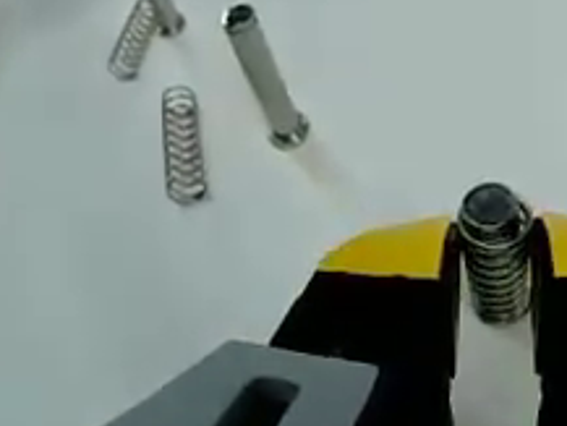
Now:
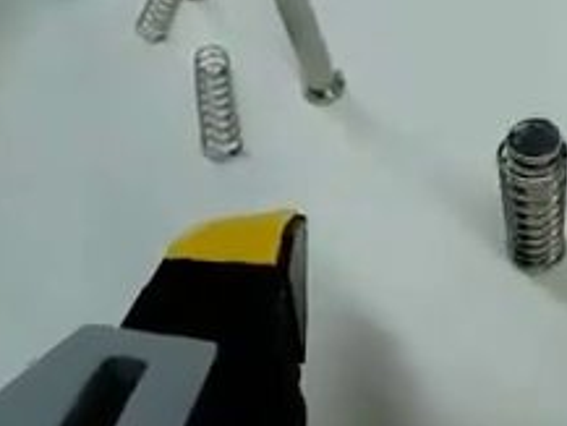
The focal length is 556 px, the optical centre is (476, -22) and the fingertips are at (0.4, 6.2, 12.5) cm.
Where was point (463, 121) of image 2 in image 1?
[427, 168]
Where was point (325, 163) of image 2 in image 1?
[286, 208]
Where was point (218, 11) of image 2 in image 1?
[188, 49]
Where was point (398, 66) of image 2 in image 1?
[362, 110]
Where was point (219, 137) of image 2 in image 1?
[184, 180]
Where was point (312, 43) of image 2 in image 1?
[272, 89]
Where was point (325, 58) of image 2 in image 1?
[286, 104]
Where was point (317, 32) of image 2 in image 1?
[277, 78]
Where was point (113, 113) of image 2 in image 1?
[86, 150]
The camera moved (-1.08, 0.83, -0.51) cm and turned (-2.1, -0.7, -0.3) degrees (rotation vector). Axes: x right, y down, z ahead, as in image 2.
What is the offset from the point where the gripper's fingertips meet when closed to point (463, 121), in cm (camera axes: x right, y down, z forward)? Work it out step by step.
In image 1: (427, 168)
Lens distortion: too large to triangulate
Depth by eye ≈ 19.1 cm
Right of the camera ≈ -0.5 cm
Down from the camera ≈ 5.1 cm
From the fingertips = (right, down, depth) - fingertips = (-0.5, 5.1, 19.1) - (0.4, 6.2, 12.5) = (-0.9, -1.1, 6.6) cm
Would the fingertips close on that exact spot? no
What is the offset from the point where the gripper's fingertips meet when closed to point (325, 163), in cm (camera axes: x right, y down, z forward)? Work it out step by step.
In image 1: (286, 208)
Lens distortion: too large to triangulate
Depth by eye ≈ 18.0 cm
Right of the camera ≈ -5.3 cm
Down from the camera ≈ 6.4 cm
From the fingertips = (right, down, depth) - fingertips = (-5.3, 6.4, 18.0) - (0.4, 6.2, 12.5) = (-5.7, 0.2, 5.5) cm
Would the fingertips close on that exact spot? no
